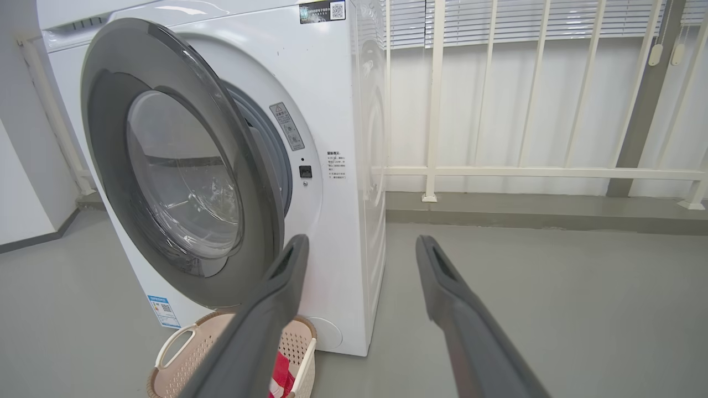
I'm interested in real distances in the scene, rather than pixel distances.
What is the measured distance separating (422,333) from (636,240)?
1.090 metres

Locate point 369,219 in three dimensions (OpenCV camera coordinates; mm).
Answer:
(37, 0, 592)

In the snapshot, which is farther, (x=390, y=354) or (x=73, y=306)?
(x=73, y=306)

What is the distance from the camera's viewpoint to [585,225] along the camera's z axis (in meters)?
1.188

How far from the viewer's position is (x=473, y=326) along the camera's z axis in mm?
69

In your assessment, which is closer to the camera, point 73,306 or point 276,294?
point 276,294

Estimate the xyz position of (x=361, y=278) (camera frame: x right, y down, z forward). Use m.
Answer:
(0.019, 0.118, 0.548)

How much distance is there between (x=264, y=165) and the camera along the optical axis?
0.350 meters

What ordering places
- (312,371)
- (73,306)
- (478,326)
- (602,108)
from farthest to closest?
1. (602,108)
2. (73,306)
3. (312,371)
4. (478,326)

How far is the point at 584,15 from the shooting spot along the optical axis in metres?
1.013

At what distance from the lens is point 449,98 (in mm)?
1315

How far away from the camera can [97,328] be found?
2.668 ft

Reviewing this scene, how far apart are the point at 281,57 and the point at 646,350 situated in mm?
1022

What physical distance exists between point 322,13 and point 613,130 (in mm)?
1452

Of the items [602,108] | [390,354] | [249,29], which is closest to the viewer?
[249,29]

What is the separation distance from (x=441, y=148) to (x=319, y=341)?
1148mm

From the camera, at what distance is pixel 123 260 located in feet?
3.894

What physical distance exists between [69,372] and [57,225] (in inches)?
49.92

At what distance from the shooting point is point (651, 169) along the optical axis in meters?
1.157

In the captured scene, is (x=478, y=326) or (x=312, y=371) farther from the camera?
(x=312, y=371)

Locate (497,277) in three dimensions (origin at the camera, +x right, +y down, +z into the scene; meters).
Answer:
(0.506, 0.200, 0.937)

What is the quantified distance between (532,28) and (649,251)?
100.8cm

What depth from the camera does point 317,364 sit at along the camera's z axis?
65.6 cm
